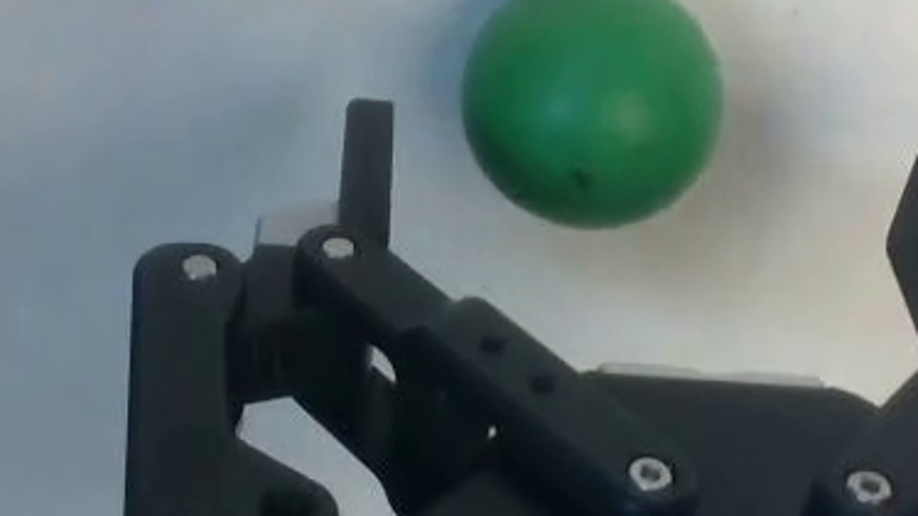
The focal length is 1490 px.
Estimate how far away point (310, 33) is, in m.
0.27
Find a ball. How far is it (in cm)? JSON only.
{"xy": [595, 82], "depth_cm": 23.4}
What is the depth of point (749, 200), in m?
0.29
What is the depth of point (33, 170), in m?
0.29
